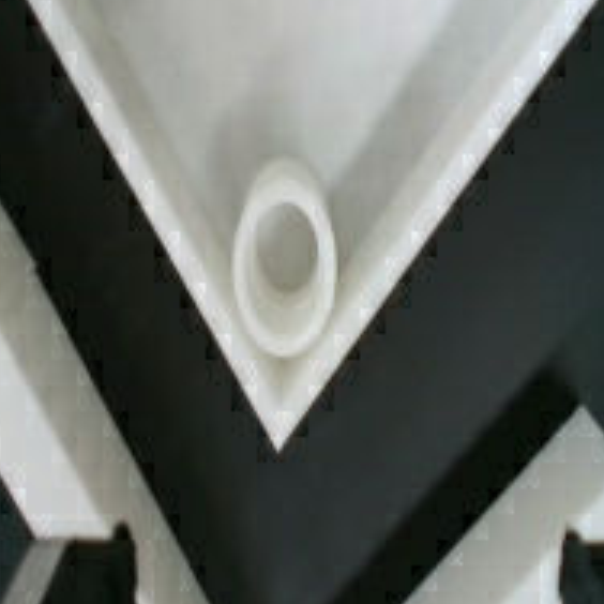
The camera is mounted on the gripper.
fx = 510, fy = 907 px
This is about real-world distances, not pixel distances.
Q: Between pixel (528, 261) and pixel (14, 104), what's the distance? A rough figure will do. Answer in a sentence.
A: The segment joining pixel (528, 261) and pixel (14, 104) has a length of 19 cm.
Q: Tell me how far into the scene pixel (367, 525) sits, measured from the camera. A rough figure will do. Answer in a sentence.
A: From the look of it, pixel (367, 525) is 21 cm from the camera.
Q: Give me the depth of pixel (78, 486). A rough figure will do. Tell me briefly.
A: The depth of pixel (78, 486) is 17 cm.
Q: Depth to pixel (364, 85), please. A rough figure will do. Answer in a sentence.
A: From the viewpoint of this photo, pixel (364, 85) is 18 cm away.
